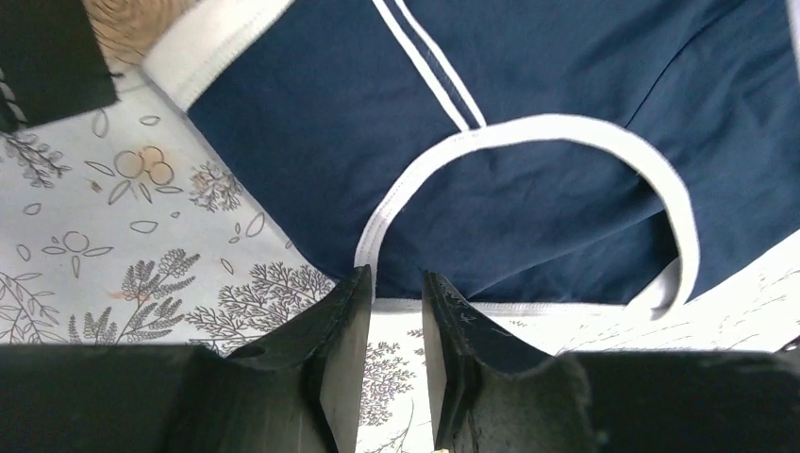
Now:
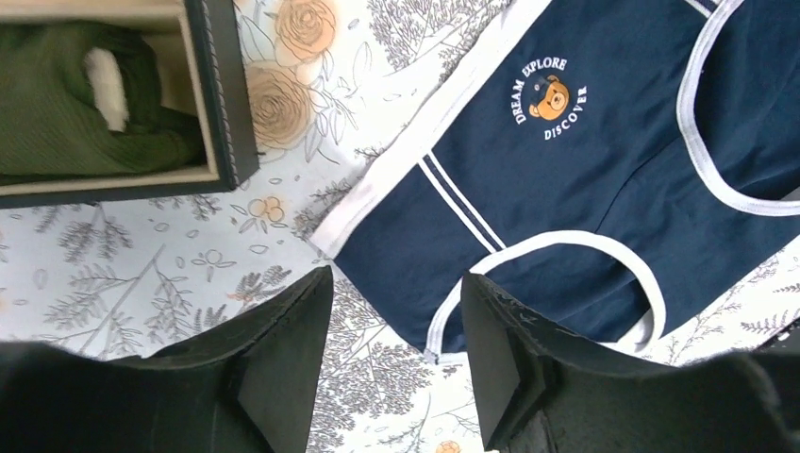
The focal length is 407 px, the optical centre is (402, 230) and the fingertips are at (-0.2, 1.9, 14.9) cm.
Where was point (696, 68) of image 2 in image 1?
out of view
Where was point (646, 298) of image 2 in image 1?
[674, 241]
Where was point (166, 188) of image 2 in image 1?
out of view
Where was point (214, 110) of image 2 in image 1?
out of view
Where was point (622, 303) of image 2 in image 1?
[634, 249]
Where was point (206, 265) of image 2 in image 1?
[67, 254]
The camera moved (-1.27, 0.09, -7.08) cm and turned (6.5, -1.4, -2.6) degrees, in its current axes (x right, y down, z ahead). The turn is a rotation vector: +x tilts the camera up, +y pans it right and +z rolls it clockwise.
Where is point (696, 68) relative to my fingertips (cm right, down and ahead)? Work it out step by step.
Same point in image 1: out of view, so can't triangulate
Depth by eye ≈ 21.0 cm
Right of the camera ≈ 15.4 cm
Down from the camera ≈ -8.5 cm
Offset = (right, down, depth) - fingertips = (15.4, -8.5, 21.0) - (-0.2, 1.9, 14.9) = (15.6, -10.4, 6.1) cm
Would closing now pinch that exact spot? no
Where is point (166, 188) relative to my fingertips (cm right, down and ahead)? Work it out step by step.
Same point in image 1: out of view, so can't triangulate
Depth by eye ≈ 15.5 cm
Right of the camera = (x - centre x) × depth / focal length = (166 - 402) × 15.5 / 407 = -9.0 cm
Down from the camera = (y - centre y) × depth / focal length = (188 - 230) × 15.5 / 407 = -1.6 cm
Offset = (right, down, depth) - fingertips = (-9.0, -1.6, 15.5) - (-0.2, 1.9, 14.9) = (-8.8, -3.5, 0.6) cm
Would closing now pinch that exact spot? no
